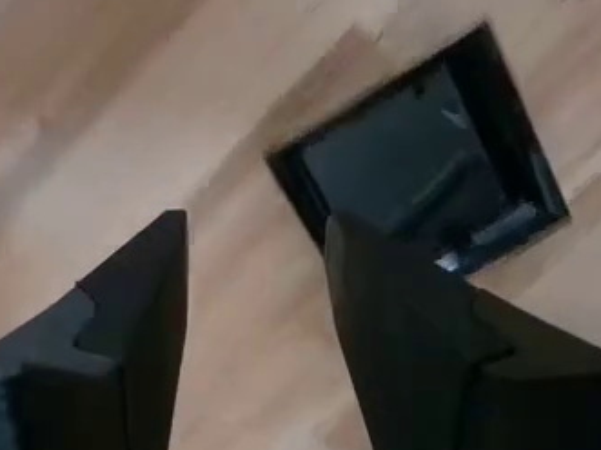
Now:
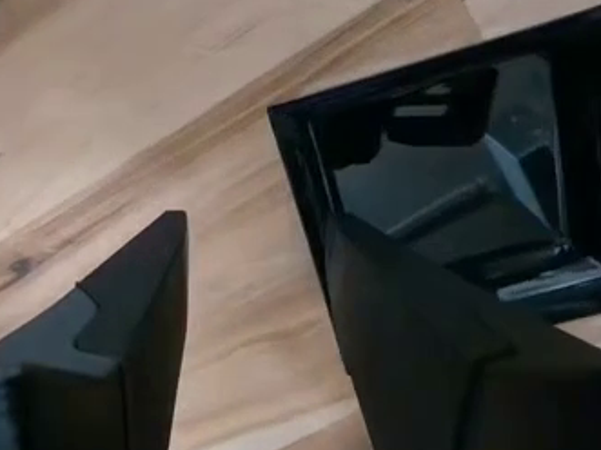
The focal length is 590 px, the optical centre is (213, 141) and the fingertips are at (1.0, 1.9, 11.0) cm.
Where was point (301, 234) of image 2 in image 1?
[310, 242]
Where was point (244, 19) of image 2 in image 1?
[232, 95]
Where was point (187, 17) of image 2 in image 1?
[191, 102]
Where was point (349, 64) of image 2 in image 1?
[311, 108]
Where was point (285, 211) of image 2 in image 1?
[295, 227]
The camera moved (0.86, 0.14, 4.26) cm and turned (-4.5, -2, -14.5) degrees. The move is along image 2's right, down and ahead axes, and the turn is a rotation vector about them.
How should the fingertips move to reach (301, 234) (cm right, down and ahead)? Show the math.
Same point in image 1: (310, 242)
Lens distortion: small, but the shift is too small to rely on once the turn is undone
Depth ~ 13.3 cm
Right of the camera = (x - centre x) * depth / focal length = (301 - 213) * 13.3 / 590 = 2.0 cm
Down from the camera = (y - centre y) * depth / focal length = (234 - 141) * 13.3 / 590 = 2.1 cm
Offset = (right, down, depth) - fingertips = (2.0, 2.1, 13.3) - (1.0, 1.9, 11.0) = (1.0, 0.2, 2.3) cm
Would the fingertips close on that exact spot? no
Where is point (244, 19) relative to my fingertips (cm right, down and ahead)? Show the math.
Same point in image 1: (232, 95)
Lens distortion: small
Without the rotation = (232, 95) rotated by (4.5, 2, 14.5) degrees = (270, 57)
Shift in y = 57 - 19 = 38 px
Pixels from centre = 57 - 141 = -84 px
Depth = (focal length * move down - pixels from centre * move ahead) / shift = (590 * 0.14 - (-84) * 4.26) / 38 = (82.6 - (-357.84)) / 38 = 440.44 / 38 = 11.6 cm
Right of the camera = (x - centre x) * depth / focal length = (244 - 213) * 11.6 / 590 = 0.6 cm
Down from the camera = (y - centre y) * depth / focal length = (19 - 141) * 11.6 / 590 = -2.4 cm
Offset = (right, down, depth) - fingertips = (0.6, -2.4, 11.6) - (1.0, 1.9, 11.0) = (-0.4, -4.3, 0.6) cm
Would the fingertips close on that exact spot? no
